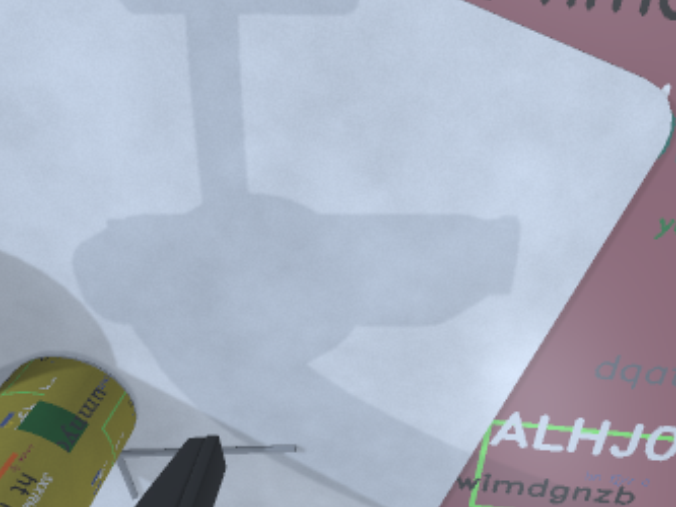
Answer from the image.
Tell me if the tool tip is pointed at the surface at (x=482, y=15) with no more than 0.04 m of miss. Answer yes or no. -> no
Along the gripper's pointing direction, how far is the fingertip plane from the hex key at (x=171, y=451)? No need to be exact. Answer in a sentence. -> The fingertips would draw level with the hex key at (x=171, y=451) after a forward move of 0.11 m.
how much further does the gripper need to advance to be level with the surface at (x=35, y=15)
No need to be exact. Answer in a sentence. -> Moving straight along its axis, the tool tip reaches the level of the surface at (x=35, y=15) after 0.12 m.
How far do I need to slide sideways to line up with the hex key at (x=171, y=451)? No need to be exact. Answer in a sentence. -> The left-right offset of the hex key at (x=171, y=451) with respect to the end effector is 0.12 m left.
